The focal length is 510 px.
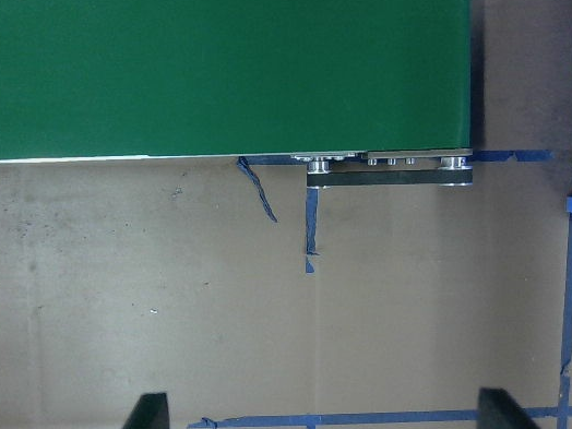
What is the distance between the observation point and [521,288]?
46.5 cm

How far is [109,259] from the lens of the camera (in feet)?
1.466

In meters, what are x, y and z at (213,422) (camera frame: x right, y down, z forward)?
(-0.067, 0.192, 0.466)

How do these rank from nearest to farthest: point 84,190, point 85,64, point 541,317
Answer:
point 85,64 → point 84,190 → point 541,317

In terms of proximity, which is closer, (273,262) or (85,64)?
(85,64)

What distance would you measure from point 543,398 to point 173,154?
1.328ft

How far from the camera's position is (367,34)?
1.211 feet

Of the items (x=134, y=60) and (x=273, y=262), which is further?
(x=273, y=262)

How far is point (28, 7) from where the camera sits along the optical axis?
359mm

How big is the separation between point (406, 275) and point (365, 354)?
8.2 cm

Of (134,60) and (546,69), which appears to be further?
(546,69)

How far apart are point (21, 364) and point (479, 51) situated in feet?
1.610

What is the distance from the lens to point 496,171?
17.86 inches

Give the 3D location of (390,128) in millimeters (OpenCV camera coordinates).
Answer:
(77, -64, 375)

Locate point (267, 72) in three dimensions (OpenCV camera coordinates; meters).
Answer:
(-0.013, -0.103, 0.370)

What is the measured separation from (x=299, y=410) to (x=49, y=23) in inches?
15.00

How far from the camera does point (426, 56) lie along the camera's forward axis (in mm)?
372

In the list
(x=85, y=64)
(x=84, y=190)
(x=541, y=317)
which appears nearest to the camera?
(x=85, y=64)

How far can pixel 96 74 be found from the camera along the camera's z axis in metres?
0.365

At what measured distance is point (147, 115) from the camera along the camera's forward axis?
0.369 m

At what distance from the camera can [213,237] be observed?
17.67 inches

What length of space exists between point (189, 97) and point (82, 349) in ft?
0.821

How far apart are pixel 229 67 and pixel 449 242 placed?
0.247 metres
